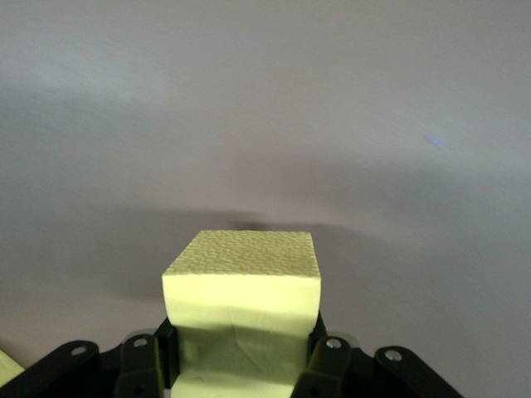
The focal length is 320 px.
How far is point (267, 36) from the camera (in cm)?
19.7
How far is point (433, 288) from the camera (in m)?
0.238
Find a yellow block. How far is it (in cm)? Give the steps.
Pixel: (242, 289)
Edge pixels: (168, 314), (317, 314)
Size in the image = 317 − 168 = 149 px
Actual size ≈ 5.8 cm
Depth = focal length × actual size / size in the image = 320 × 5.8 / 149 = 12.5 cm
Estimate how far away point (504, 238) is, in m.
0.232
